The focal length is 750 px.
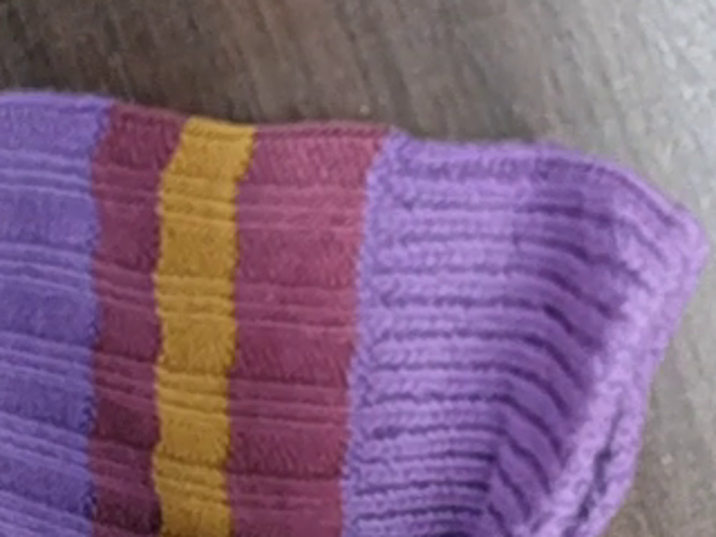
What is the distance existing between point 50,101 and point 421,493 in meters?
0.07

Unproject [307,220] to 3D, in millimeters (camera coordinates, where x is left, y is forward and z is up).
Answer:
(6, 86, 5)

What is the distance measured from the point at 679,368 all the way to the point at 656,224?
20mm

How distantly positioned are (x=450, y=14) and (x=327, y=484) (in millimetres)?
59

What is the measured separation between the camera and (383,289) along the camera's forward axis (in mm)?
86

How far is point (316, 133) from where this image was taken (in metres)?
0.09

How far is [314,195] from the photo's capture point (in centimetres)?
8.6

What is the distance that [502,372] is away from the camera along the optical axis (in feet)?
0.28

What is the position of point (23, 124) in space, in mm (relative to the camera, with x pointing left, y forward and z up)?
(44, 91, 18)

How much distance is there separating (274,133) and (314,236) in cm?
1.3

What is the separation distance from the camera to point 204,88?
0.301 feet

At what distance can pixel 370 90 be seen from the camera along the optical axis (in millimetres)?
89

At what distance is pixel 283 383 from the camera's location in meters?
0.09

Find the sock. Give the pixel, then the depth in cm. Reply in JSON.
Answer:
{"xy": [164, 388], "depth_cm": 9.2}

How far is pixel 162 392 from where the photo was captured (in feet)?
0.30
